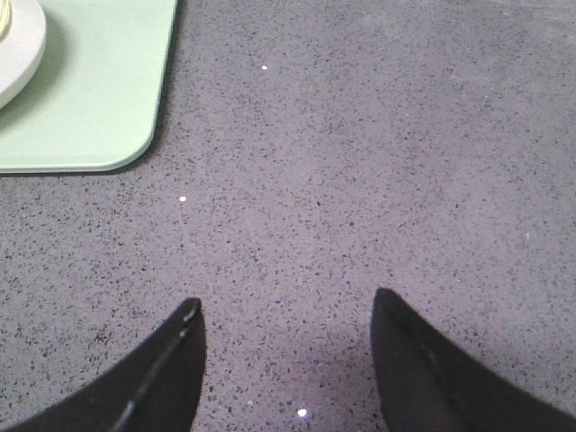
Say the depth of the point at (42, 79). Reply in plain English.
37.1 centimetres from the camera.
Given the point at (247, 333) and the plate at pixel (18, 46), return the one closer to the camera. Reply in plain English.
The point at (247, 333) is the nearer one.
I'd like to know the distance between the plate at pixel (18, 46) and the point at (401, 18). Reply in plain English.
Just about 33.1 centimetres.
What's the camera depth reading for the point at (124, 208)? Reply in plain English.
Roughly 30.6 centimetres from the viewpoint.
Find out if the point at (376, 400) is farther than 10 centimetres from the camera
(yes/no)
Yes.
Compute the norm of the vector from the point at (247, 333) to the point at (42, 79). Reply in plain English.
roughly 27.7 centimetres
